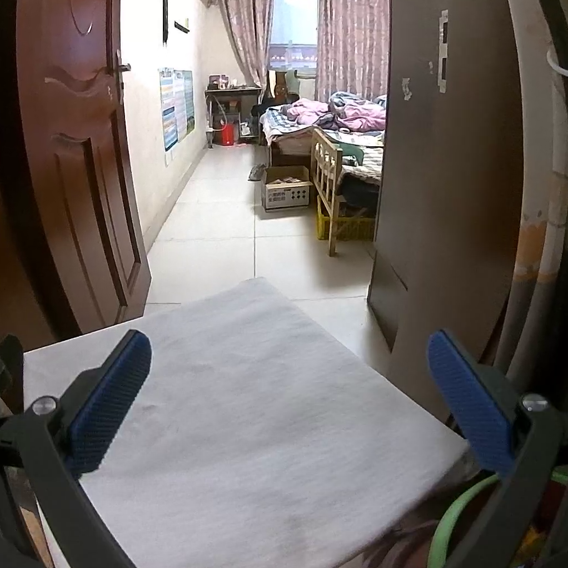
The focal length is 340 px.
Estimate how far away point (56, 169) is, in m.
0.606
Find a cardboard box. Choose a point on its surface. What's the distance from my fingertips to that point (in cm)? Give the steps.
Where the fingertips would meet: at (291, 329), depth ≈ 12.9 cm
Cardboard box: at (293, 188), depth ≈ 210.9 cm
Ahead = object depth − fingertip depth = 210.9 − 12.9 = 198.0 cm
Right of the fingertips ≈ 2.9 cm
Down from the fingertips ≈ -32.8 cm
Distance = √(ahead² + right² + down²) = √(198.0² + 2.9² + (-32.8)²) = 200.7 cm
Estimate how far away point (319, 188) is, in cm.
195.8
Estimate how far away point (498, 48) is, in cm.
29.5
